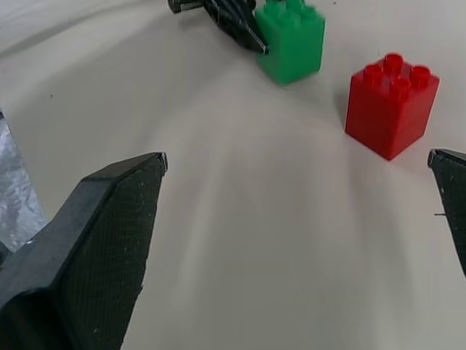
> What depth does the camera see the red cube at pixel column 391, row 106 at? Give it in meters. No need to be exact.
0.18m.
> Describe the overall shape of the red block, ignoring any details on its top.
It is roughly a cube with flat sides.
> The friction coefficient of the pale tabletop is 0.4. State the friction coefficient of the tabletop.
0.4
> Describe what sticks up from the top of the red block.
Raised round studs.
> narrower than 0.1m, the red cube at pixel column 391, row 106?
Yes.
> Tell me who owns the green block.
Can't tell from the photo.
